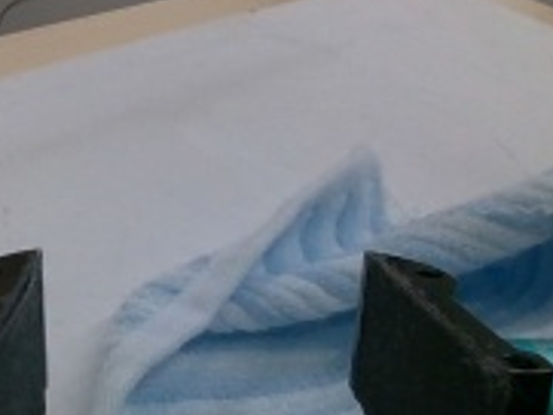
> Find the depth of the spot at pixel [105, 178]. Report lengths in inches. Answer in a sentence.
The depth is 10.7 inches.
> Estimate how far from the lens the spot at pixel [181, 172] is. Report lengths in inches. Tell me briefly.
11.4 inches, roughly.
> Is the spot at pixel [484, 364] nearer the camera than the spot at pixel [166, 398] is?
yes
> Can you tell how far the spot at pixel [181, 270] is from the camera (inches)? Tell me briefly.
9.0 inches, roughly.
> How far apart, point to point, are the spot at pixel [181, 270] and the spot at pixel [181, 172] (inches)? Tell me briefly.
Around 2.8 inches, point to point.
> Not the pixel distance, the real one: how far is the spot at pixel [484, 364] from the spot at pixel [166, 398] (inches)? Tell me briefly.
Roughly 5.0 inches.
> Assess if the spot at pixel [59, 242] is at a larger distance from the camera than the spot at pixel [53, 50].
no
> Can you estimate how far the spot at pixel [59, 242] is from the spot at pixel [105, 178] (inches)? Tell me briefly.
Just about 1.8 inches.
